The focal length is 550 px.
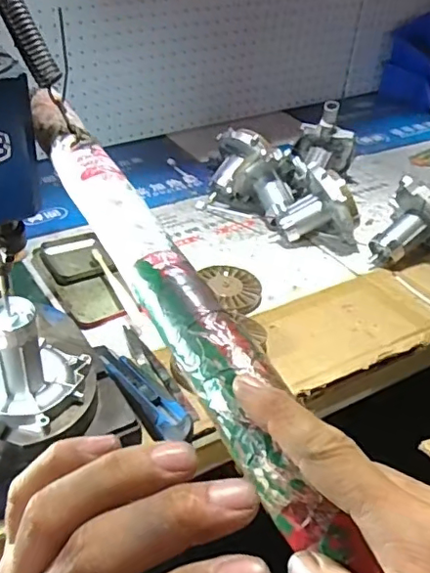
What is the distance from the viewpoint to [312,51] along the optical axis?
4.437 ft

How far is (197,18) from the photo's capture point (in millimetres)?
1147

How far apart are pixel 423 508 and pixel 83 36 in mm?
1041

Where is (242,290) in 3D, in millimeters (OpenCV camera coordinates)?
(33, 7, 767)

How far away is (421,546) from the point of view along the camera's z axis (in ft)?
0.57

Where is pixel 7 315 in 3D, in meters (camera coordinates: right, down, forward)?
(-0.186, 0.026, 0.472)

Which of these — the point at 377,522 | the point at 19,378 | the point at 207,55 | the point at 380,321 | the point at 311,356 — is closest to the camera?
the point at 377,522

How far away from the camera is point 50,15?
3.165ft

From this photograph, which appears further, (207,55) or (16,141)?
(207,55)

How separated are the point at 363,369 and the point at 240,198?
41.6 cm

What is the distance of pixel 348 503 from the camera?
0.19 metres

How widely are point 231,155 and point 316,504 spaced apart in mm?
885

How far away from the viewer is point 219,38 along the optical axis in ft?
3.94

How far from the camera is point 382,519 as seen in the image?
18.4 cm

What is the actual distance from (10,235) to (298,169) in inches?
25.40

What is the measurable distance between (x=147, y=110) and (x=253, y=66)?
0.27 meters

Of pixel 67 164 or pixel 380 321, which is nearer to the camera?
pixel 67 164

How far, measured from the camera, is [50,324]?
636 mm

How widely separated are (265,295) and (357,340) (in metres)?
0.14

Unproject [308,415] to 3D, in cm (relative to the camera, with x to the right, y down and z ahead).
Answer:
(3.4, 4.9, 21.7)

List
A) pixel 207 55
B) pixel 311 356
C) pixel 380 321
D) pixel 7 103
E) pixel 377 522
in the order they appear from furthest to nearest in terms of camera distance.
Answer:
1. pixel 207 55
2. pixel 380 321
3. pixel 311 356
4. pixel 7 103
5. pixel 377 522

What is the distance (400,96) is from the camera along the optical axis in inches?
54.88
